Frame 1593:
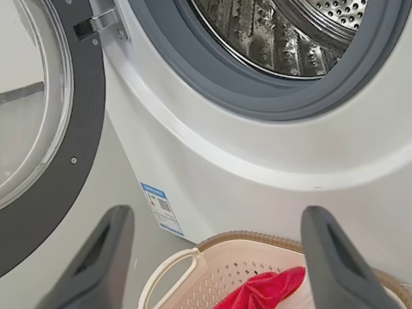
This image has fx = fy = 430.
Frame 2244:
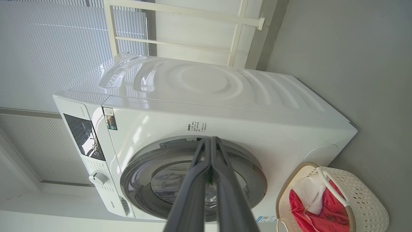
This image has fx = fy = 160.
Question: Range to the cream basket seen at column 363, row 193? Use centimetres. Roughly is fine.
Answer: I'd estimate 38 centimeters.

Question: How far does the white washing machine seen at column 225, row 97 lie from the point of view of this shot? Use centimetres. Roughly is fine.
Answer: Depth: 53 centimeters.

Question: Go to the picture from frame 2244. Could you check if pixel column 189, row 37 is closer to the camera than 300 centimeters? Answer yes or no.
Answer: Yes.

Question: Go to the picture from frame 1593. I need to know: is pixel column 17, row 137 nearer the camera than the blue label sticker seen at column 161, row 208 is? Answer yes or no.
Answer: Yes.

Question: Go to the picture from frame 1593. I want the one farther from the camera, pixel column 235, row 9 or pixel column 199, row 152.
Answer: pixel column 235, row 9

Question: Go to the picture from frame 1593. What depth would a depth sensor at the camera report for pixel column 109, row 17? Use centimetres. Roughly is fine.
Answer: Maybe 56 centimeters.

